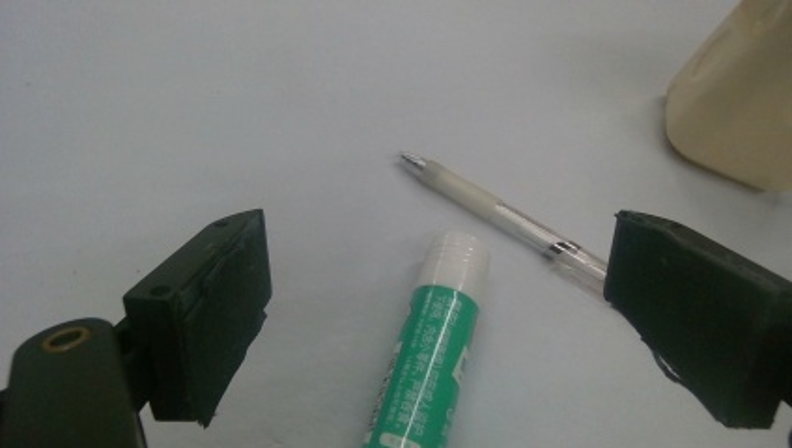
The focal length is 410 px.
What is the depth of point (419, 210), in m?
0.190
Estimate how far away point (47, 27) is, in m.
0.212
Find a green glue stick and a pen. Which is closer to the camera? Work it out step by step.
Green glue stick: at (417, 400), depth ≈ 12.0 cm
Pen: at (581, 266), depth ≈ 18.1 cm
Compare the depths: 12.0 < 18.1
Closer: green glue stick
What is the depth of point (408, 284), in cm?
16.7
